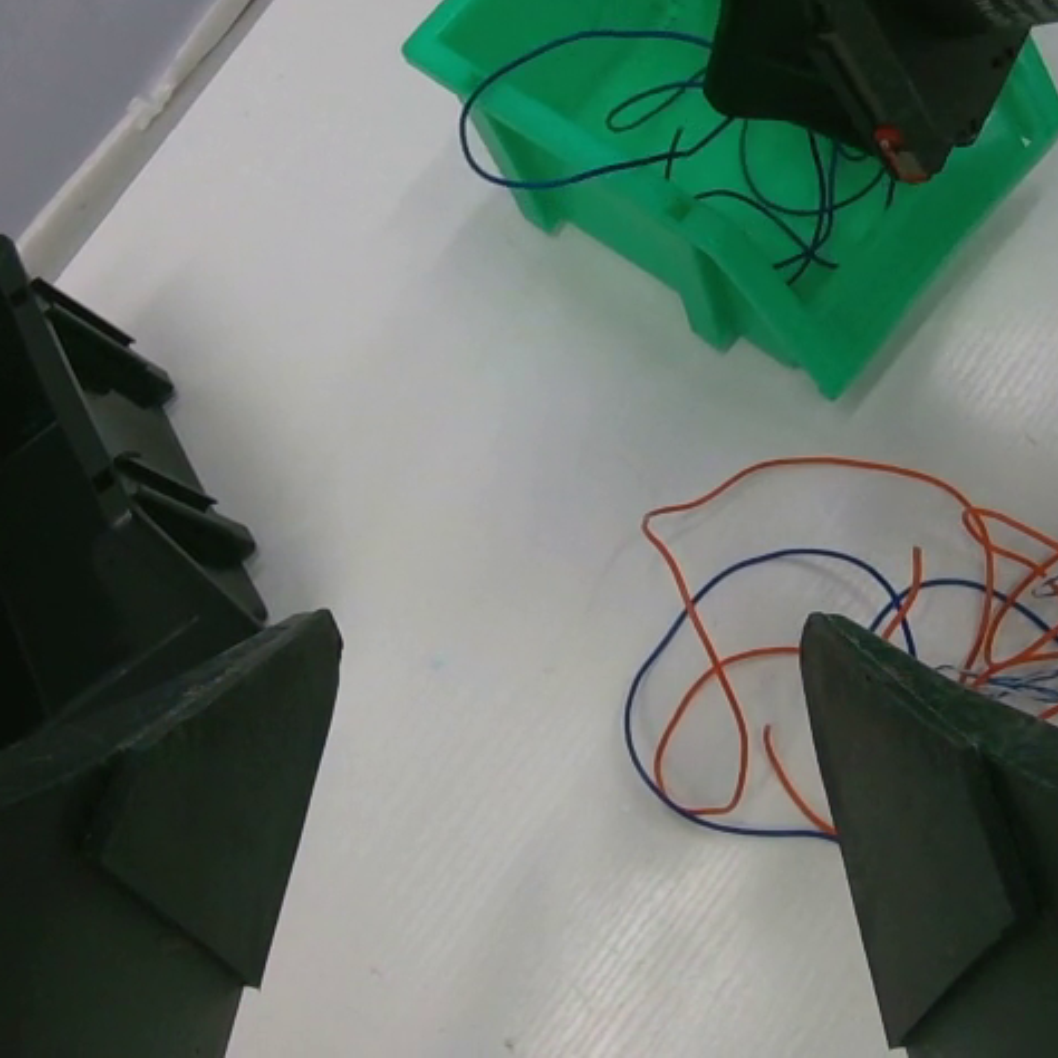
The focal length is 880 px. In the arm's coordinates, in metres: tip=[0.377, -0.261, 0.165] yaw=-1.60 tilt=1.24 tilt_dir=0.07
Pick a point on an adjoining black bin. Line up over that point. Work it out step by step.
Adjoining black bin: at (101, 733)
Where the gripper would land: (709, 728)
Offset right in the picture ≈ -0.032 m
Offset up in the picture ≈ -0.023 m
Picture right, in the arm's axes = (cos(yaw), sin(yaw)) = (cos(-1.60), sin(-1.60)) = (-0.029, -1.000)
Picture up, in the arm's axes = (-sin(yaw), cos(yaw)) = (1.000, -0.029)
Move = offset right × picture right + offset up × picture up = -0.032 × (-0.029, -1.000) + (-0.023) × (1.000, -0.029) = (-0.022, 0.033) m
Target = tip + move = (0.377, -0.261) + (-0.022, 0.033) = (0.355, -0.228) m
Length of the move = √((-0.022)² + 0.033²) = 0.040 m
Already lined up (within 0.02 m)? 0.040 ≥ 0.02, so no
